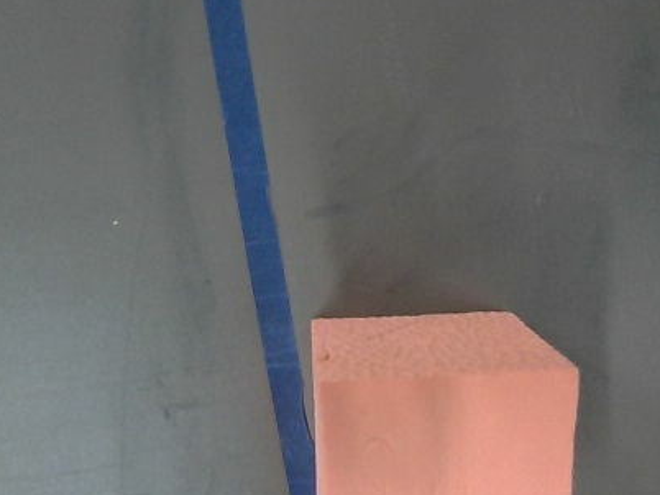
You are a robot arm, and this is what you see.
Input: camera to the orange block at x=445, y=474 distance pls
In cm, please.
Output: 16.8
Input: I want to know how far pixel x=637, y=217 is from the camera. In cm, please.
Output: 22.2
Input: Check whether the distance from the camera to pixel x=48, y=371 exceeds 11 cm. Write 1 for yes and 0 for no.
Output: 1
Input: How far does the camera sit from pixel x=260, y=438 (cm)?
Output: 22.7
Input: I want to know how far pixel x=601, y=443 is from the camera. In cm, please.
Output: 23.1
